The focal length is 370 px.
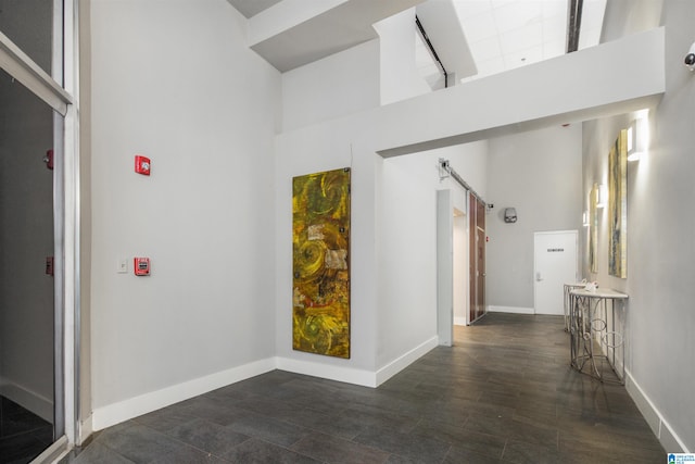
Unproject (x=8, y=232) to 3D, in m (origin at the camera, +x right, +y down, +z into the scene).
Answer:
(-1.99, 0.00, 2.16)

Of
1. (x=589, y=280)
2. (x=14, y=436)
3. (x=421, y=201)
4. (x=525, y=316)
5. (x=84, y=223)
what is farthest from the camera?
(x=525, y=316)

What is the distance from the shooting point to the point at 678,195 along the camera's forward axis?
2283 mm

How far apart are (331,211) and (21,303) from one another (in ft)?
8.34

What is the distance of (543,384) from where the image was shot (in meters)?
3.75

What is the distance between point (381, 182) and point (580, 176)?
7101mm

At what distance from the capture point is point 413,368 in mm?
4270

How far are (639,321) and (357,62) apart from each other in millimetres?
3642

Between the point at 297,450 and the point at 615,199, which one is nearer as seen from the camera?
the point at 297,450

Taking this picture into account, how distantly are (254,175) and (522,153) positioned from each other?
7.69m

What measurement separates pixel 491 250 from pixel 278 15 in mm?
7733

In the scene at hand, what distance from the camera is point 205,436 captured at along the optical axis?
2611 millimetres

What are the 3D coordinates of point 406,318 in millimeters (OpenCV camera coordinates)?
(716, 1051, 4465)

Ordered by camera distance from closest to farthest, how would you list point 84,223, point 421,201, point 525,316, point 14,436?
1. point 14,436
2. point 84,223
3. point 421,201
4. point 525,316

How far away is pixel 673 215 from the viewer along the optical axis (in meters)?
2.35

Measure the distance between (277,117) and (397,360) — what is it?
10.4 ft

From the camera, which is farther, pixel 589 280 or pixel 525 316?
pixel 525 316

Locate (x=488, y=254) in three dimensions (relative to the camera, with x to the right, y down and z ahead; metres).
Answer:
(3.65, 0.59, 9.57)

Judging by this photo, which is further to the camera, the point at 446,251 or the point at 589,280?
the point at 589,280

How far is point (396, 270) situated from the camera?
14.0 ft

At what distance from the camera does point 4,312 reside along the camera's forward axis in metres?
2.04

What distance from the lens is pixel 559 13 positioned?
17.6 ft

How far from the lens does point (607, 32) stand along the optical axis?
496 cm
